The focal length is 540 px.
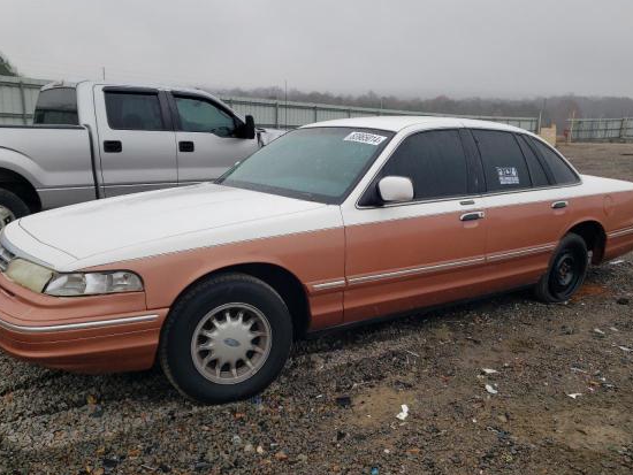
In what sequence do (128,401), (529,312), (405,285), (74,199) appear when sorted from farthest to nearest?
(74,199), (529,312), (405,285), (128,401)

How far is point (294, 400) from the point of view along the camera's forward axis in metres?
3.03

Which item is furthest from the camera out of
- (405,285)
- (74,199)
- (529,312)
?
(74,199)

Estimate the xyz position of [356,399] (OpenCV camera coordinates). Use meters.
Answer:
(0.22, 0.92, 3.07)

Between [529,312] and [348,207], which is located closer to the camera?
[348,207]

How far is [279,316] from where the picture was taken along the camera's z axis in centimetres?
300

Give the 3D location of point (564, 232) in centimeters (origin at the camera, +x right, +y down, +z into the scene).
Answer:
(208, -4, 460)

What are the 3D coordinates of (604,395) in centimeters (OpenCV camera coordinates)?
(172, 94, 325)

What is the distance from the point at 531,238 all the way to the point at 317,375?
212cm

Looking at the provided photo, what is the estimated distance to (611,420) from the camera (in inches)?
117

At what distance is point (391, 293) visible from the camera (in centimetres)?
352

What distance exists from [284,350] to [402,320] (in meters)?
1.47

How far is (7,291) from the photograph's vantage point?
8.87ft

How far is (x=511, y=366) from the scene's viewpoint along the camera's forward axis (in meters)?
3.58

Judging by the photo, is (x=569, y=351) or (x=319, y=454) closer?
(x=319, y=454)

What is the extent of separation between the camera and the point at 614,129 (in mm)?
42305

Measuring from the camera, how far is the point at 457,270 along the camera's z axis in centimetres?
386

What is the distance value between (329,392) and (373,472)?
727mm

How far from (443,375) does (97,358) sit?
2.05m

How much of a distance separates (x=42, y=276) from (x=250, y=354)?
1.14m

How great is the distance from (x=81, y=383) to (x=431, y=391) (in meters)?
2.04

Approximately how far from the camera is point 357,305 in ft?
11.1

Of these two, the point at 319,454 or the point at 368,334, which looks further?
the point at 368,334
